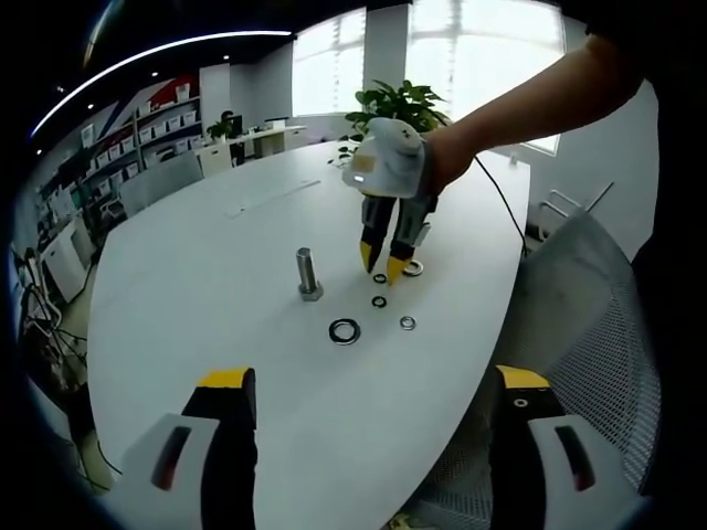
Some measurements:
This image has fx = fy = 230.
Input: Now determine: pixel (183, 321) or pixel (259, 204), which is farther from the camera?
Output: pixel (259, 204)
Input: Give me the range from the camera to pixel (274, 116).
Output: 3.324 meters
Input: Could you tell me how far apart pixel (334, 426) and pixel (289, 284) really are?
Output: 0.196 meters
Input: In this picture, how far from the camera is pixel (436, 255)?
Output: 0.366 meters
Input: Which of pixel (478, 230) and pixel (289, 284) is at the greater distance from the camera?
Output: pixel (478, 230)
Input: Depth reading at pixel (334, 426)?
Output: 0.167 meters
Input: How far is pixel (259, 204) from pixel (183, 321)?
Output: 0.368 meters
